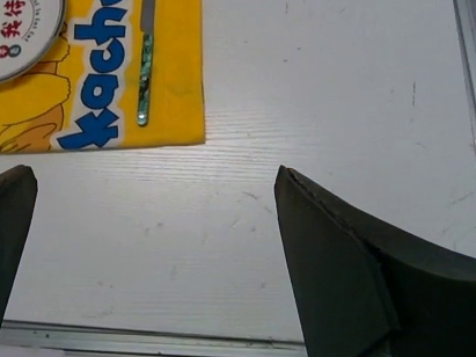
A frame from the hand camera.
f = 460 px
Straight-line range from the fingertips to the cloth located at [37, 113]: 43.1 cm.
